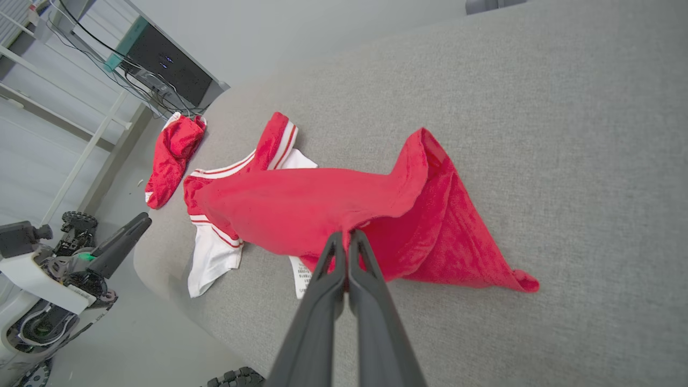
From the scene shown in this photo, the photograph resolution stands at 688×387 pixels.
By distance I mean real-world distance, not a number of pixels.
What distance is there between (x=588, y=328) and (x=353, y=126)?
28.1 cm

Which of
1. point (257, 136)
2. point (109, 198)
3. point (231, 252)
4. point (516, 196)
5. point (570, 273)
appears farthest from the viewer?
point (109, 198)

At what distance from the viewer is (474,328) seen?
18.6cm

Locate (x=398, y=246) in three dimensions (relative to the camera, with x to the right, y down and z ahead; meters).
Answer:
(0.037, 0.022, 0.181)

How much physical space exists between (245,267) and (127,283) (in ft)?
4.837

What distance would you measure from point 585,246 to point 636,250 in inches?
1.02

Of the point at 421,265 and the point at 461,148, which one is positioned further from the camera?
the point at 461,148

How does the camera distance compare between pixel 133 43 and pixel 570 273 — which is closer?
pixel 570 273

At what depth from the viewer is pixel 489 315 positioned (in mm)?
184

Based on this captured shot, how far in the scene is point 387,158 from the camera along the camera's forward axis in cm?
27.7

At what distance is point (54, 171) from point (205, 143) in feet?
7.357

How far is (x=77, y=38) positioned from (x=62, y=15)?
0.248 metres

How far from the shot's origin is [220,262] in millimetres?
357

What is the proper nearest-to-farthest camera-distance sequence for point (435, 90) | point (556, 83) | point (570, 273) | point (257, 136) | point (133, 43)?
point (570, 273), point (556, 83), point (435, 90), point (257, 136), point (133, 43)

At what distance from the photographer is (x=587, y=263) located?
0.166m

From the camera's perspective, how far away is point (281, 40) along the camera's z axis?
0.768m

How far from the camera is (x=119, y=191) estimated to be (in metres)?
1.917

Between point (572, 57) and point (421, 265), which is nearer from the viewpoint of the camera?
point (421, 265)

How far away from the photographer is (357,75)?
373mm

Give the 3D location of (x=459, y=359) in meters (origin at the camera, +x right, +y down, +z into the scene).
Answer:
(0.081, 0.102, 0.186)

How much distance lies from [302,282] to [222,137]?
0.383m

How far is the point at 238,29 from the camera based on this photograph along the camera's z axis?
77.5 centimetres

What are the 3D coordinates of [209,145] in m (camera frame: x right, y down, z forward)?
(-0.271, -0.139, 0.529)
